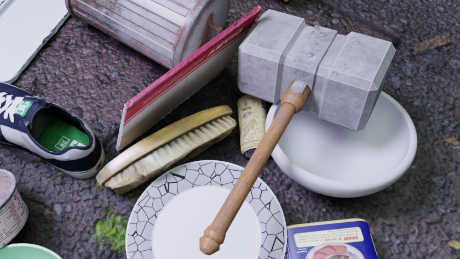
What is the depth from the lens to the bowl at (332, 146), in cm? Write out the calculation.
Opposite edges: (275, 162), (416, 128)
Actual size parallel to the image plane ≈ 18.1 cm
Apparent size = √((416 − 275)² + (162 − 128)²) = 145 px
Focal length ≈ 500 px
Depth = focal length × actual size ÷ apparent size = 500 × 18.1 ÷ 145 = 62.4 cm
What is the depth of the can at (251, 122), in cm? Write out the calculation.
Opposite edges: (246, 95), (249, 158)
Actual size parallel to the image plane ≈ 8.4 cm
Apparent size = √((249 − 246)² + (158 − 95)²) = 63 px
Depth = focal length × actual size ÷ apparent size = 500 × 8.4 ÷ 63 = 66.7 cm
